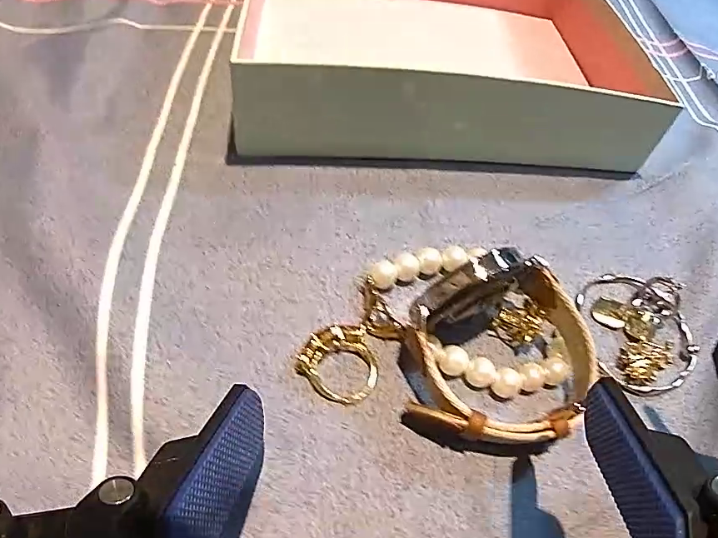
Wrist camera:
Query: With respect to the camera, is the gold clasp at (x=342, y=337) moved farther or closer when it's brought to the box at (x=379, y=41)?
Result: Farther.
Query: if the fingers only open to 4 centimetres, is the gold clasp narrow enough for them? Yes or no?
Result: Yes.
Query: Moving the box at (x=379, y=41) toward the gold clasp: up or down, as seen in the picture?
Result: Down.
